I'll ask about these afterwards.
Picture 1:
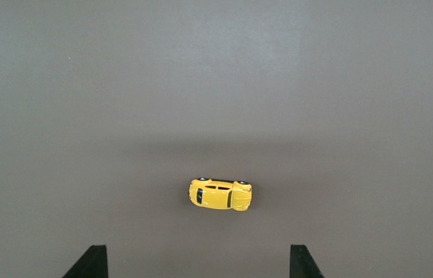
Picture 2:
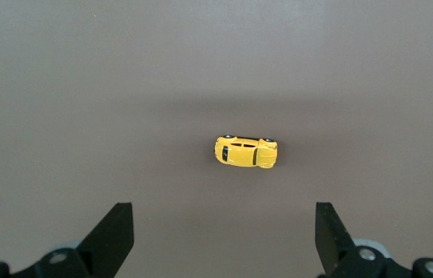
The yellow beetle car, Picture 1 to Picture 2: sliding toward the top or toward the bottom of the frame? toward the top
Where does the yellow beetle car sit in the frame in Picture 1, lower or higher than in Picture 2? lower
